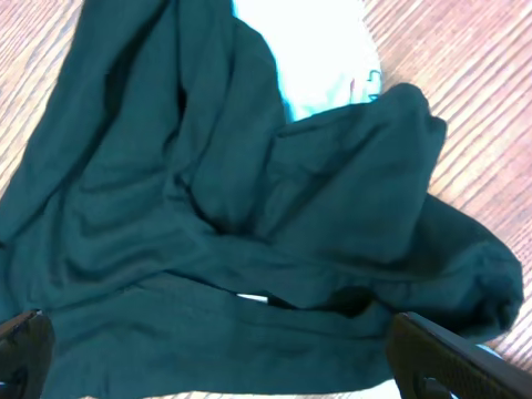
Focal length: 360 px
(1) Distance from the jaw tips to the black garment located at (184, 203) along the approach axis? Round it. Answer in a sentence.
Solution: Along where the gripper points, the separation between its tips and the black garment located at (184, 203) is 20 cm.
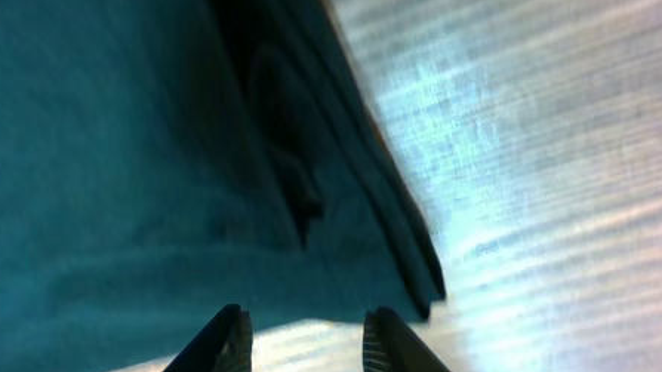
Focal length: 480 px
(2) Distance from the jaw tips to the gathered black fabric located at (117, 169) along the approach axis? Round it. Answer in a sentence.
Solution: Along where the gripper points, the separation between its tips and the gathered black fabric located at (117, 169) is 5 cm.
